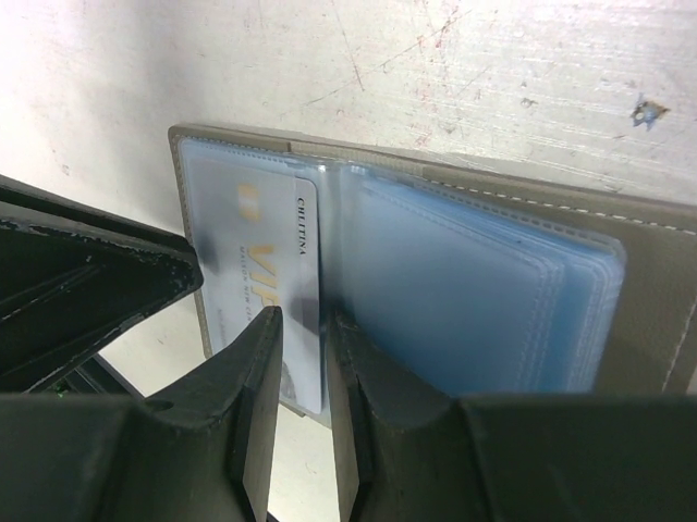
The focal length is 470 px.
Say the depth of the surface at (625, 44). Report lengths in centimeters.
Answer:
8
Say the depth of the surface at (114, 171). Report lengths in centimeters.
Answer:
21
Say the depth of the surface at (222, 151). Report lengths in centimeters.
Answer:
15
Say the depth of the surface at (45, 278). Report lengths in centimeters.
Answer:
13
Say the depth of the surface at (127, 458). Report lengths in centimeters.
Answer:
4
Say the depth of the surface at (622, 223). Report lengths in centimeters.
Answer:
9
